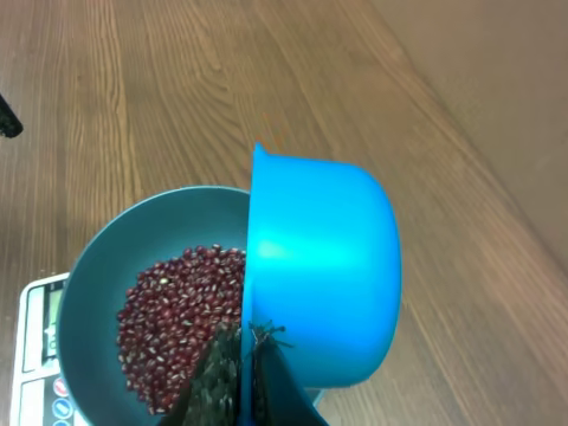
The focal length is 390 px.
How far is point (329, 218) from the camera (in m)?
0.101
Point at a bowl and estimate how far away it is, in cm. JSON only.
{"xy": [191, 217], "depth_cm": 29.0}
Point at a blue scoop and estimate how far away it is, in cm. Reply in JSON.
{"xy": [322, 266], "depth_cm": 9.5}
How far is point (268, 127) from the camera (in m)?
0.443
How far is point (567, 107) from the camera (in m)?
0.334
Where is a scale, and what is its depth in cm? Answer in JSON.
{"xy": [40, 401], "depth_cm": 27.4}
